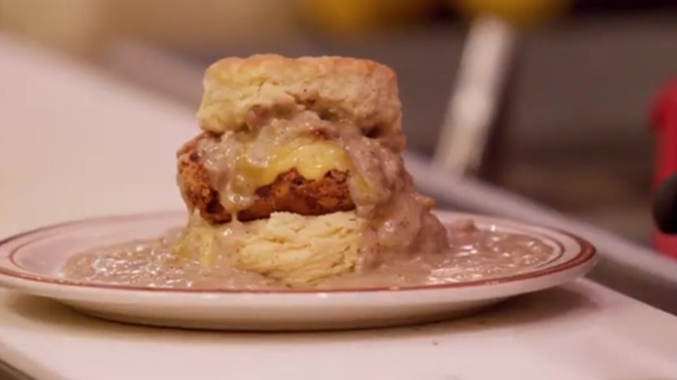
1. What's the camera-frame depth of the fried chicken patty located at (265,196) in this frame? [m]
0.875 metres
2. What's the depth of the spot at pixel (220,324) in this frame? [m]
0.835 metres
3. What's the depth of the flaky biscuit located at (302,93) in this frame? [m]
0.876 metres
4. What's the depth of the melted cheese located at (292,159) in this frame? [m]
0.870 metres
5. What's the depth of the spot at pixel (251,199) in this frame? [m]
0.877 metres
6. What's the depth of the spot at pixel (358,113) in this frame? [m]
0.884 metres
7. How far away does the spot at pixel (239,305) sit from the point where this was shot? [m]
0.810 metres
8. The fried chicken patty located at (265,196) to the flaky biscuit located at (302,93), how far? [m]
0.046 metres
